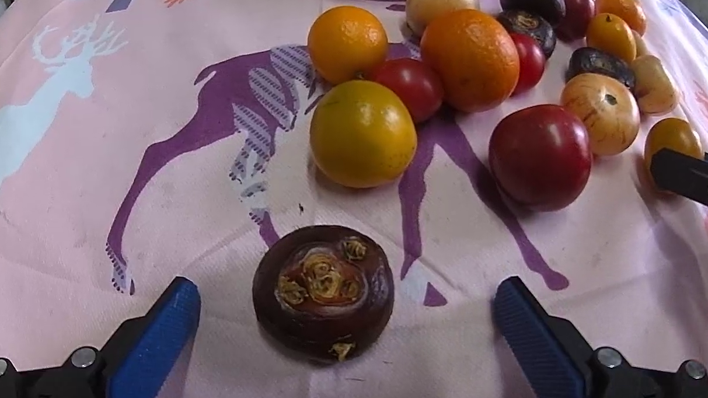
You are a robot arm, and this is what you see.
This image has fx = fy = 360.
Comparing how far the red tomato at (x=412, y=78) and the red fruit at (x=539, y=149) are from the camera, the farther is the red tomato.
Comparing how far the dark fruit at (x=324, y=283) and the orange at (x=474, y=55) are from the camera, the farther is the orange.
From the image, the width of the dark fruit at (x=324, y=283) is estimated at 40 mm.
